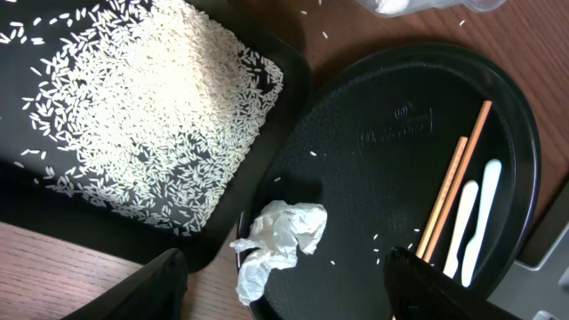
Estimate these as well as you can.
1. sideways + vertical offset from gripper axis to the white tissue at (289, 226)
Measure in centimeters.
Move 0.4 centimeters to the right and 8.2 centimeters down.
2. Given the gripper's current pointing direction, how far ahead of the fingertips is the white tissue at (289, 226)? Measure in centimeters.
I'd say 12.2 centimeters.
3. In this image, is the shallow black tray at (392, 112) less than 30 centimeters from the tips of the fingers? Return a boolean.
true
